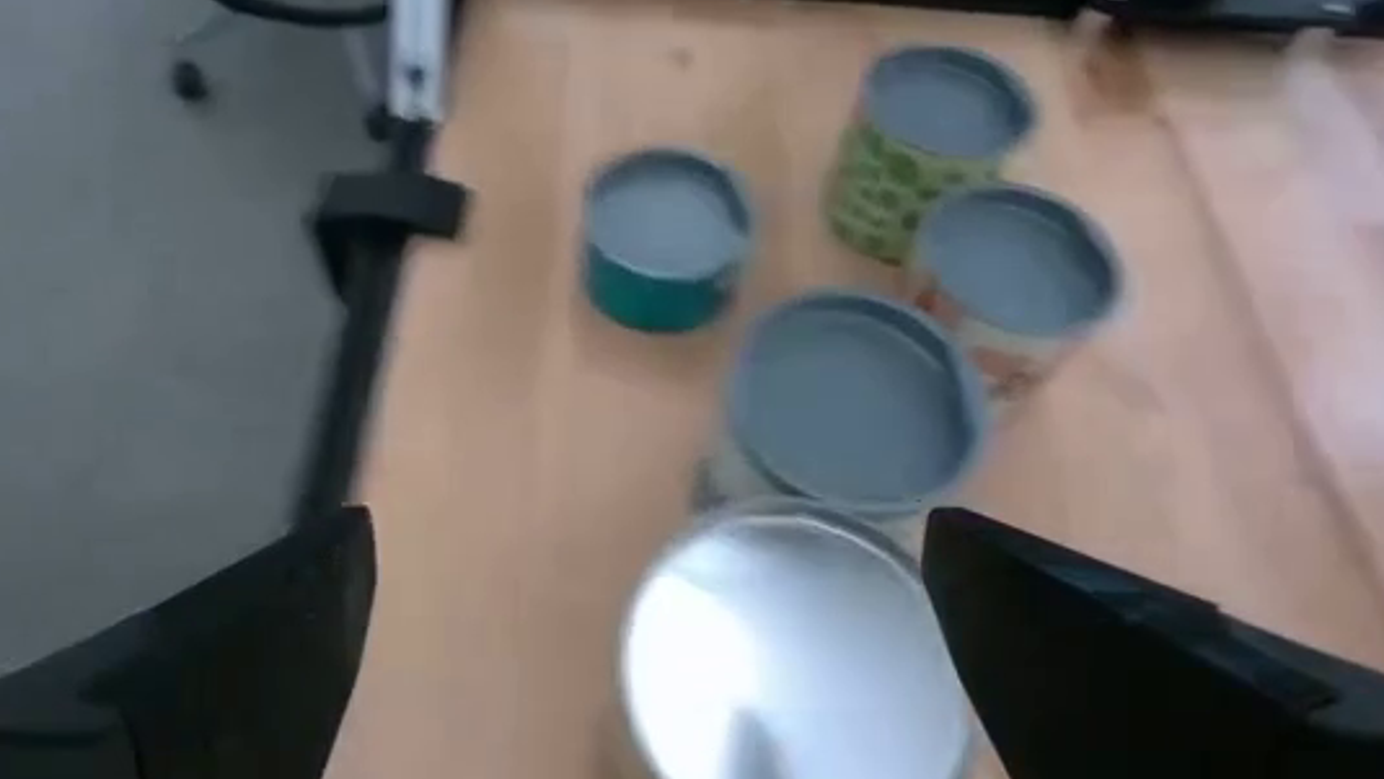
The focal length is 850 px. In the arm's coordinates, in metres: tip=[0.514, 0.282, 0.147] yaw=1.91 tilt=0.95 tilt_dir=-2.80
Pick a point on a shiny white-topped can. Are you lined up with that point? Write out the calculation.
Shiny white-topped can: pixel (798, 674)
Going straight down, the gripper lands at: (641, 667)
Gap right in the picture ≈ 0.029 m
Gap up in the picture ≈ -0.001 m
Picture right, in the arm's axes = (cos(yaw), sin(yaw)) = (cos(1.91), sin(1.91)) = (-0.333, 0.943)
Picture up, in the arm's axes = (-sin(yaw), cos(yaw)) = (-0.943, -0.333)
Move = gap right × picture right + gap up × picture up = 0.029 × (-0.333, 0.943) + (-0.001) × (-0.943, -0.333) = (-0.009, 0.028) m
New position = tip + move = (0.514, 0.282) + (-0.009, 0.028) = (0.505, 0.310) m
Length of the move = √((-0.009)² + 0.028²) = 0.029 m
Lined up (within 0.02 m)? 0.029 ≥ 0.02, so no
